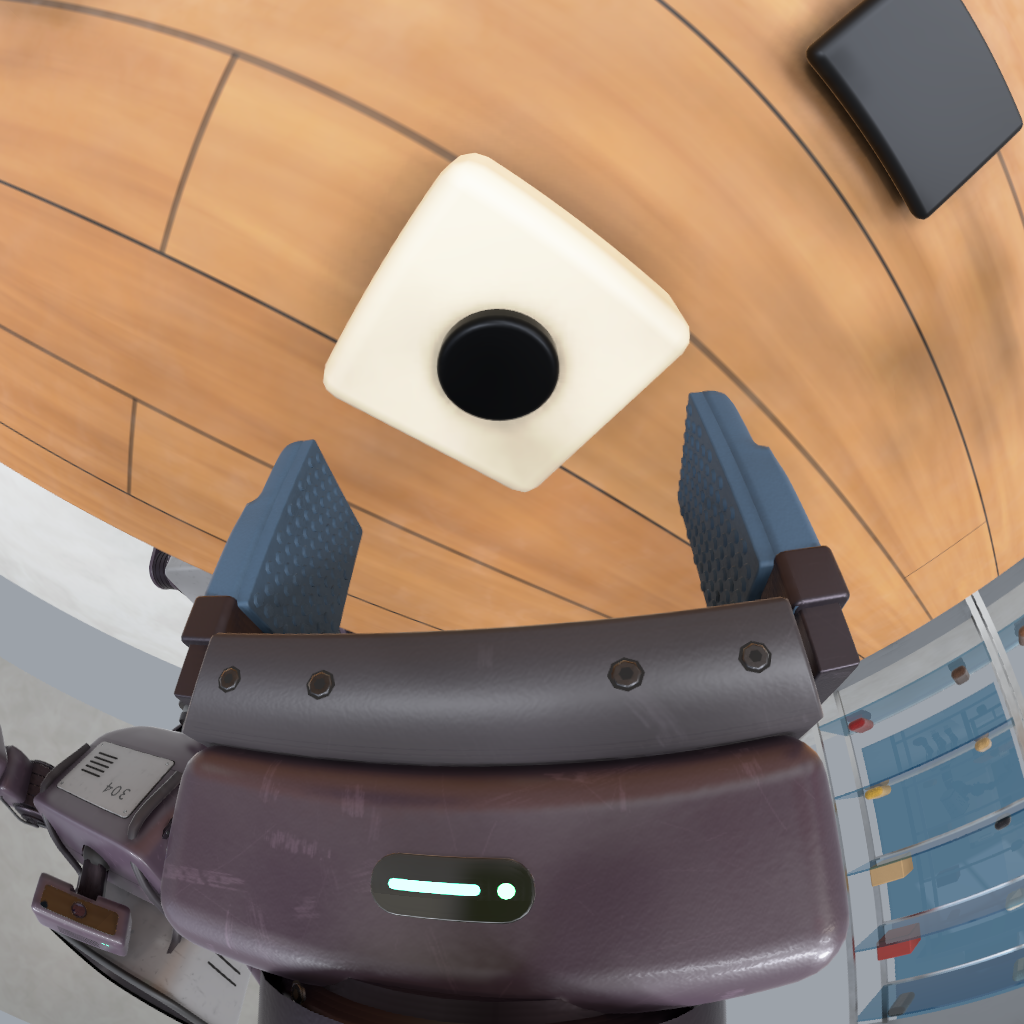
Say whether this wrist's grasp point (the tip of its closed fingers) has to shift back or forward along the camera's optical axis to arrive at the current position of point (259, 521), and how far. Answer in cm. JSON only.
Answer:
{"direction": "back", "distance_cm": 2.9}

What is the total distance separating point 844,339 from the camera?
0.854 feet

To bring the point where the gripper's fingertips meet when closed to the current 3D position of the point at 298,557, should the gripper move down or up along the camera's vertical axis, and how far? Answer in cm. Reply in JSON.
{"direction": "down", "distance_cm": 2.2}

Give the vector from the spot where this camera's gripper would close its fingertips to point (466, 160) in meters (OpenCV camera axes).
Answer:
(-0.015, -0.119, 0.021)

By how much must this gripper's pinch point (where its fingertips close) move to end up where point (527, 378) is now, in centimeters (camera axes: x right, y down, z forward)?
(0.8, -4.4, 7.0)

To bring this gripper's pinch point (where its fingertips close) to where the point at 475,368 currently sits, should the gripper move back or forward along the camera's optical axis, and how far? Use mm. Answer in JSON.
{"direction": "forward", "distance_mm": 67}

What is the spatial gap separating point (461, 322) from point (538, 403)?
0.048 m

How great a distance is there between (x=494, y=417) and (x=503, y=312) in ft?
0.159

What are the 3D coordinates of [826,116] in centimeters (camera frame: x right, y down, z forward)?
(16.3, -20.5, 16.1)

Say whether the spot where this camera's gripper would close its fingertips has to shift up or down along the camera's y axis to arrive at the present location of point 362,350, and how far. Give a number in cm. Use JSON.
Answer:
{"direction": "up", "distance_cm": 5.9}

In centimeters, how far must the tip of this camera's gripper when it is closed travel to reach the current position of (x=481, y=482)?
23.4

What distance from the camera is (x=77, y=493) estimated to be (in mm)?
375

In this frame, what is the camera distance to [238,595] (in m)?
0.089

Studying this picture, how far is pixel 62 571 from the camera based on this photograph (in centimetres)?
195.1

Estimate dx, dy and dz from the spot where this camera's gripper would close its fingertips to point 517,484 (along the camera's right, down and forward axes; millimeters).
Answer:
(5, -3, 130)

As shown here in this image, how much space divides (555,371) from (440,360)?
0.156 ft

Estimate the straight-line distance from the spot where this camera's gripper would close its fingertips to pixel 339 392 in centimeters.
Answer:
12.6

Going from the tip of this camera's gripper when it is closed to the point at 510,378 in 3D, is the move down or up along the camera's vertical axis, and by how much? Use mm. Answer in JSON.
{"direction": "up", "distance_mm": 44}

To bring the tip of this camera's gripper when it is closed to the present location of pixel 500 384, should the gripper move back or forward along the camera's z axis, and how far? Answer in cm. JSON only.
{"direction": "forward", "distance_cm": 7.3}

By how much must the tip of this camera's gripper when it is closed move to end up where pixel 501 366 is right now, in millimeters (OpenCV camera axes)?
(-2, -48, 66)
